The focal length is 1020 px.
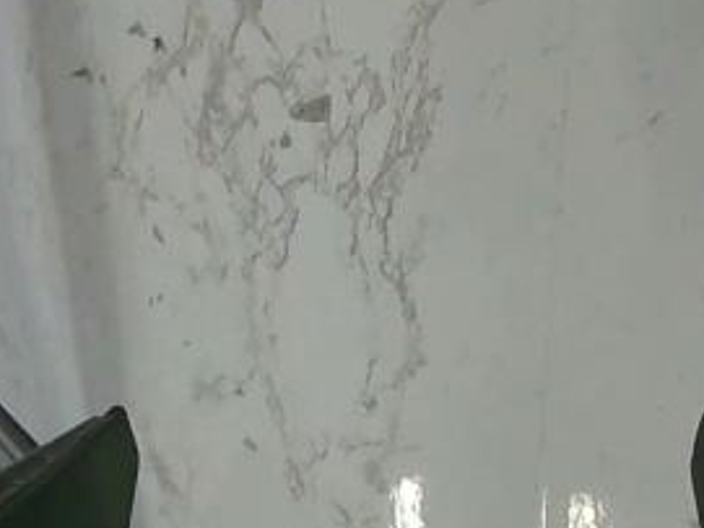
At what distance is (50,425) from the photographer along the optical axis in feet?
2.237

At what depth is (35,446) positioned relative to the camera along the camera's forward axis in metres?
0.723

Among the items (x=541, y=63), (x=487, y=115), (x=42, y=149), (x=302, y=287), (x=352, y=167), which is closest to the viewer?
(x=541, y=63)

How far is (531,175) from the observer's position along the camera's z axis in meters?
0.274

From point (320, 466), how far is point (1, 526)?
30.6cm

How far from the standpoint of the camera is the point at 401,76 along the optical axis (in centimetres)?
30.9

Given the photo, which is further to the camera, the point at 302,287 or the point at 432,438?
the point at 302,287

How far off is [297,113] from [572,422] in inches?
5.78

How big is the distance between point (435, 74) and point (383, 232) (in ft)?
0.199

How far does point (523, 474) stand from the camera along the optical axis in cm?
30.7

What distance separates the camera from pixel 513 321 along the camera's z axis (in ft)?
0.964

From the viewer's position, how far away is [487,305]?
0.302 metres

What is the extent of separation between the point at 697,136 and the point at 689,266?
3.1cm

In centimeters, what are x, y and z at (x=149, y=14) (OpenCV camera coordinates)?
(-8.3, -10.3, 42.9)

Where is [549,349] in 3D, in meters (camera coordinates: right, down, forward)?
(0.056, 0.024, 0.284)

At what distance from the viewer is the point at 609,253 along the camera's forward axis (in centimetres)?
25.8

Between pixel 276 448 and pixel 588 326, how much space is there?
0.645 feet

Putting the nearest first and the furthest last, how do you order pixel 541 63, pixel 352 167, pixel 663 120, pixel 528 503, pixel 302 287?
pixel 663 120
pixel 541 63
pixel 528 503
pixel 352 167
pixel 302 287

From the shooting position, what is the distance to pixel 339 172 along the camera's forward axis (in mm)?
347

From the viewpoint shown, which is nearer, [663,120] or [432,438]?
[663,120]

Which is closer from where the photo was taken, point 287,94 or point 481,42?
point 481,42

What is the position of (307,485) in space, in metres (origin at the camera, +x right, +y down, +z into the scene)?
(-0.017, 0.091, 0.417)

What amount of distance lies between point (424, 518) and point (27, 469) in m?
0.250
